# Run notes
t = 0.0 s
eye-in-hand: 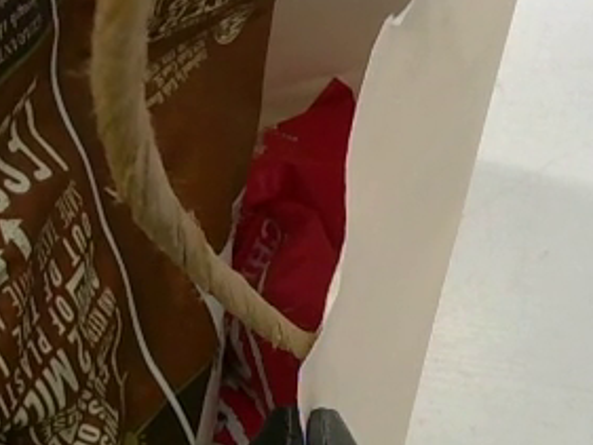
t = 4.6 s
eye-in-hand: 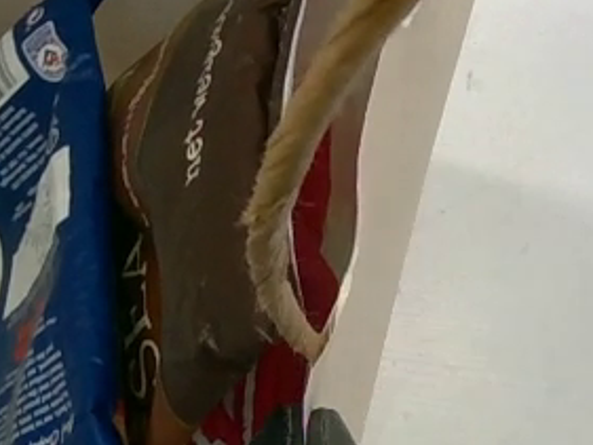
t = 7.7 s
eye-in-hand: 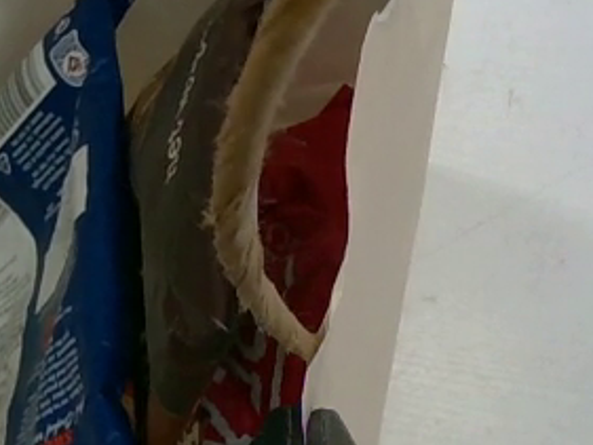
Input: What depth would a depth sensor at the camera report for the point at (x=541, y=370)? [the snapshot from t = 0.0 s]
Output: 42.5 centimetres.
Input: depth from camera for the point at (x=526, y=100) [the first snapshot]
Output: Around 46.0 centimetres.
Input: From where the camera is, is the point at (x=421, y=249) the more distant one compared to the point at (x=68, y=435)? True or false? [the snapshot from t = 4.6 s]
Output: True.
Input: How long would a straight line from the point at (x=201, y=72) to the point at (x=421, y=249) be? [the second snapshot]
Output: My estimate is 28.2 centimetres.
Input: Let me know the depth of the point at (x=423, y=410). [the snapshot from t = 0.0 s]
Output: Its depth is about 41.8 centimetres.
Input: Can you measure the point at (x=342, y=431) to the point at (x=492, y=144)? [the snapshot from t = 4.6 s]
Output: My estimate is 35.6 centimetres.
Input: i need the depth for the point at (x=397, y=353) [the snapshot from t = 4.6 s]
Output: Approximately 43.0 centimetres.
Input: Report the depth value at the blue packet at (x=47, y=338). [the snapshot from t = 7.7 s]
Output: Estimated at 22.8 centimetres.
